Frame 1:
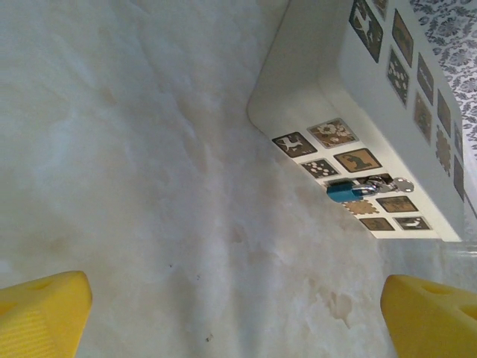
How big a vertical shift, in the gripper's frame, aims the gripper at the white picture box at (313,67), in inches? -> According to the wrist camera, the white picture box at (313,67) sits relative to the claw's center line at 2.2 in up.
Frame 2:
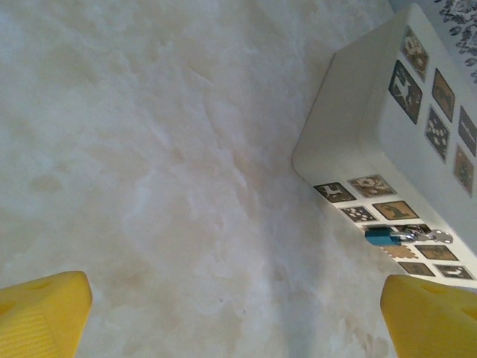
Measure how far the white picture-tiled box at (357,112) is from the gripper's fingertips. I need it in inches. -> The gap from the gripper tips to the white picture-tiled box at (357,112) is around 7.2 in.
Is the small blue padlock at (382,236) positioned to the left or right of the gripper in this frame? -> For alignment with the small blue padlock at (382,236), the direction of travel is right.
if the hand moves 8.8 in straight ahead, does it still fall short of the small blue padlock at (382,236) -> no
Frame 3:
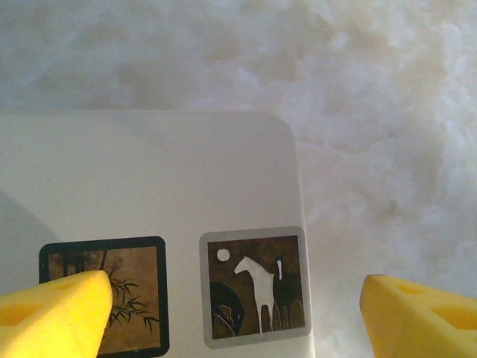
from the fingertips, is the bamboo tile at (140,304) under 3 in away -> yes
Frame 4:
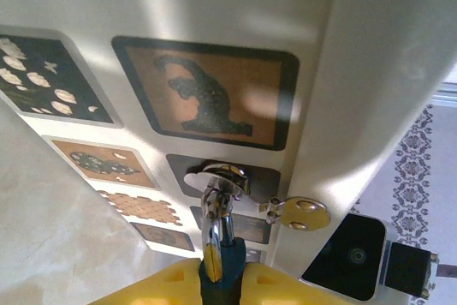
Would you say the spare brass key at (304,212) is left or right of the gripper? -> To center on the spare brass key at (304,212), the arm must translate right.
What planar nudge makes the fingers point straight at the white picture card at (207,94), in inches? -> To line the gripper up with the white picture card at (207,94), it should move 0.1 in left and 2.2 in up.
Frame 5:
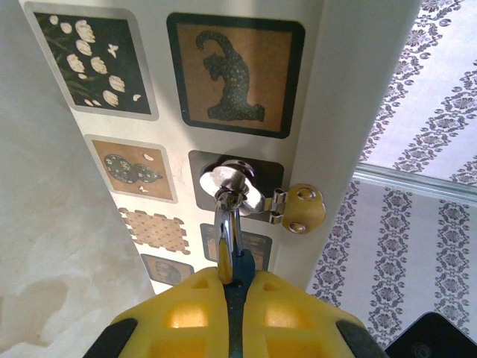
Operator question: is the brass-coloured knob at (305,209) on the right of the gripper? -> yes
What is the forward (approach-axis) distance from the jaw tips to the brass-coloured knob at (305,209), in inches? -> The approach depth from the fingertips to the brass-coloured knob at (305,209) is about 0.4 in.
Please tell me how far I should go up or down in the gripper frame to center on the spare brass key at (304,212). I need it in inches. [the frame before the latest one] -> In the gripper's frame, the spare brass key at (304,212) sits relative to its pointing line, up or down, at 0.9 in up.
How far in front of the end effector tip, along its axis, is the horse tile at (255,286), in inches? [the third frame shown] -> Looking down the gripper's axis, the fingertips are behind the horse tile at (255,286) by 0.2 in.
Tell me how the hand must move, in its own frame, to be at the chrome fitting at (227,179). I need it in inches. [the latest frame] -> The end effector reaches the chrome fitting at (227,179) with its fingertips after moving 0.1 in left, 1.3 in up and 0.5 in forward.
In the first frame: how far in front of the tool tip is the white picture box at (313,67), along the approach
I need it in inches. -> The remaining forward travel before the fingers are even with the white picture box at (313,67) is 5.3 in.
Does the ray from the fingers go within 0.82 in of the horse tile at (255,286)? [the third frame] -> yes
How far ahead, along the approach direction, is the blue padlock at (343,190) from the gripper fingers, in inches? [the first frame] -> For the fingertips to be even with the blue padlock at (343,190), the arm must advance 6.5 in.
